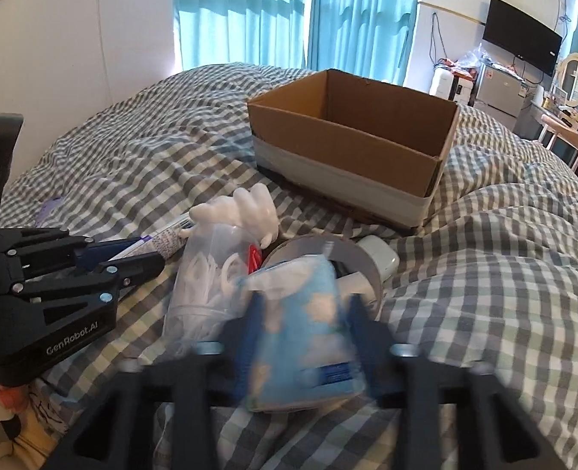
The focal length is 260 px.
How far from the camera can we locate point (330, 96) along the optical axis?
0.39 metres

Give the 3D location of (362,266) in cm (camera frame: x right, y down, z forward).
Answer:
(5.0, 2.1, 17.5)

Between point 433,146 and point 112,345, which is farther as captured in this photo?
point 433,146

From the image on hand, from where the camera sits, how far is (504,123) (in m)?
1.37

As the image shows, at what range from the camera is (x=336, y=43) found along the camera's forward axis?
190.4 cm

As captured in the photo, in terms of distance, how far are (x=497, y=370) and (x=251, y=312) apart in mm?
118

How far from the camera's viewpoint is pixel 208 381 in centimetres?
6.6

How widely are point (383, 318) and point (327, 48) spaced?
252.8cm

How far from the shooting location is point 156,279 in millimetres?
176

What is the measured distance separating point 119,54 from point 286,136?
31.50 inches

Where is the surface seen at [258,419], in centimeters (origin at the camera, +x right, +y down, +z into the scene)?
(-1.7, 9.1, 10.7)

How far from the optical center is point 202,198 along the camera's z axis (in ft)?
0.77

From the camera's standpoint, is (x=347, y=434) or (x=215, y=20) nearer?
(x=347, y=434)

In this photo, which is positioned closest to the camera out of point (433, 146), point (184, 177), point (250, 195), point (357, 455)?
point (357, 455)

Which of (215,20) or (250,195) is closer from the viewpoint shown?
(250,195)

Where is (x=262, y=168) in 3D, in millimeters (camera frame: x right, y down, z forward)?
(-36, -86, 339)

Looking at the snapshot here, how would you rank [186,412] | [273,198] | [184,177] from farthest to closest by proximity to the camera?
1. [273,198]
2. [184,177]
3. [186,412]

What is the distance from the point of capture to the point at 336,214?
303 mm

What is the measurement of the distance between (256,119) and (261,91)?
29.3 cm

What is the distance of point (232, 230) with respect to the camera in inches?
7.41

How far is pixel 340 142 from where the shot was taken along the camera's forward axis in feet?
0.78

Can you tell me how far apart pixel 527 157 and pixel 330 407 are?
0.72 metres

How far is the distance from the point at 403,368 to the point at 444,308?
0.09 meters
